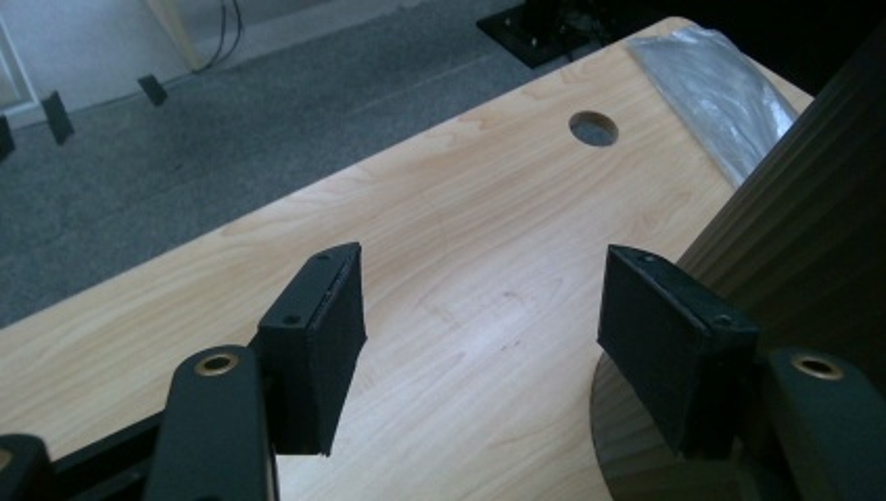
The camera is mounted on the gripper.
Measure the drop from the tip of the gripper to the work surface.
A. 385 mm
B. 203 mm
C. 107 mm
B

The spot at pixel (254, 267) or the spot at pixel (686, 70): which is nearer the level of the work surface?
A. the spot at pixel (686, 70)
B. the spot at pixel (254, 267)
B

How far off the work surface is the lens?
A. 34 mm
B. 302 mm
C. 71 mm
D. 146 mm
B

